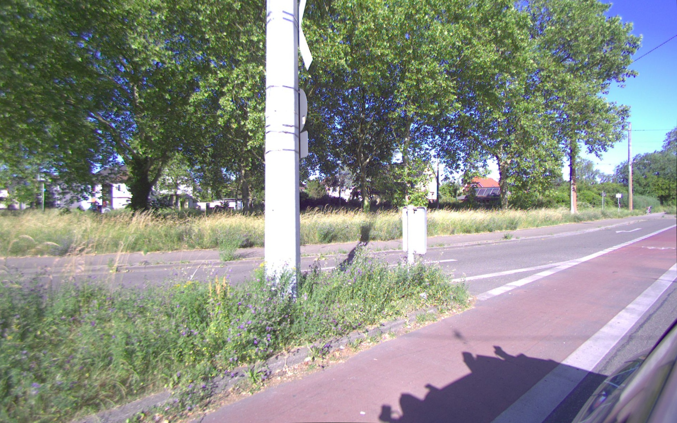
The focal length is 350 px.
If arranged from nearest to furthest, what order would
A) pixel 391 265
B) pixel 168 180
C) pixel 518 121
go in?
pixel 391 265, pixel 518 121, pixel 168 180

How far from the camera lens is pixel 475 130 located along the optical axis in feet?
99.4

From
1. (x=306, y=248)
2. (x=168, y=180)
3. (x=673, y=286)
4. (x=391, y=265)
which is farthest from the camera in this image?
(x=168, y=180)

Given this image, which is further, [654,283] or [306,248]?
[306,248]

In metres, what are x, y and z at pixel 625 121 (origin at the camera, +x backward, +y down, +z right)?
(-26.02, -6.14, 21.69)

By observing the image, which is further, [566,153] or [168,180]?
[168,180]

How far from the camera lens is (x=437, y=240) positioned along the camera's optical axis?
14229mm

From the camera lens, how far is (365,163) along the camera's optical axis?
107ft

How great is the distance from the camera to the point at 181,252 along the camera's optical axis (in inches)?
430

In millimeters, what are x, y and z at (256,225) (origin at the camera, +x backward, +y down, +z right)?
(-13865, 673, -3084)

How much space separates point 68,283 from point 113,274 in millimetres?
958

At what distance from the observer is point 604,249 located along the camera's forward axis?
11.9 meters

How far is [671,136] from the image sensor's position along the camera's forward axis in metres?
72.7

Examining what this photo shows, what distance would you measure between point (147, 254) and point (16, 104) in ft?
27.9

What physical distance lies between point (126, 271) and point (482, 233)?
14882mm

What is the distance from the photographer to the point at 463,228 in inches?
680

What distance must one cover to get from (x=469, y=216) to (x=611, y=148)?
54.7 feet

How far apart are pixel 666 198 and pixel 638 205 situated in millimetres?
26925

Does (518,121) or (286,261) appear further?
(518,121)

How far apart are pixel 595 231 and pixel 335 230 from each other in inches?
603

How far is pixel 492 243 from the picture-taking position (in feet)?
47.7

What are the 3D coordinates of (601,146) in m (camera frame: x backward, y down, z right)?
(-26.85, -4.54, 20.51)

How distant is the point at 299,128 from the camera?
16.0ft
